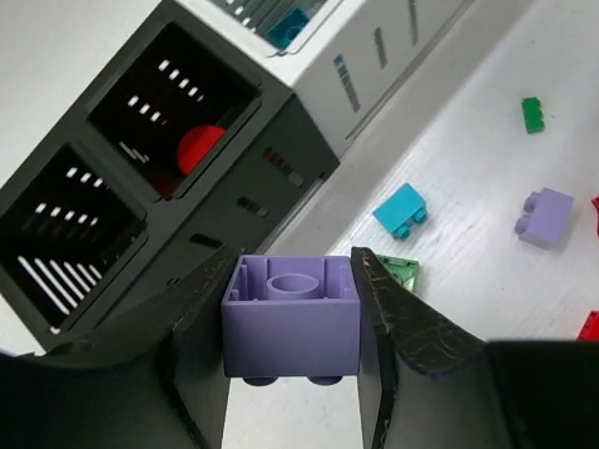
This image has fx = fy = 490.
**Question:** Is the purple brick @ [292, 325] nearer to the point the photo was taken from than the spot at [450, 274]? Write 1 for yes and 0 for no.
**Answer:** 1

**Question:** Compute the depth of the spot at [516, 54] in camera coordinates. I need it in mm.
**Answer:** Depth: 352mm.

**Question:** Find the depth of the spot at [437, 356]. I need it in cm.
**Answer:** Roughly 6.9cm from the viewpoint.

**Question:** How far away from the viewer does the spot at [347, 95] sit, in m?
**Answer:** Roughly 0.308m from the viewpoint.

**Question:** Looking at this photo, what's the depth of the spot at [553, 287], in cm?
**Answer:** The camera is 32.3cm from the spot at [553, 287].

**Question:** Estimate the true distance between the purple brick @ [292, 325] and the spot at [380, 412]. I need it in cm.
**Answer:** About 2.9cm, straight-line.

